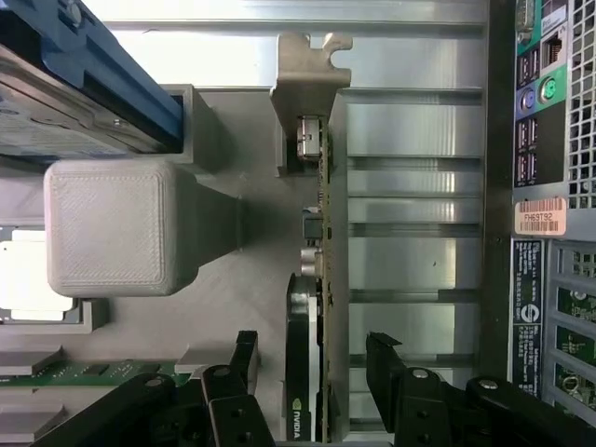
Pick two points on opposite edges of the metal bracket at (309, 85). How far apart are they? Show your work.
Actual span ≈ 1.7 cm
Opposite edges: (277, 84), (341, 87)
Span in pixels = sqrt((341 - 277)^2 + (87 - 84)^2) = 64 px
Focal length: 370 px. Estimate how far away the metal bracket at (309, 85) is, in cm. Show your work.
Depth = focal length * actual span / span in pixels = 370 * 1.7 / 64 = 9.8 cm
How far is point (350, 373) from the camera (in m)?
0.222
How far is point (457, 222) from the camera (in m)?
0.220
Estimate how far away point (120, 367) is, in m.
0.203
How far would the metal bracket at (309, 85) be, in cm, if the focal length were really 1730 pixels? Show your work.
Depth = focal length * actual span / span in pixels = 1730 * 1.7 / 64 = 46.0 cm
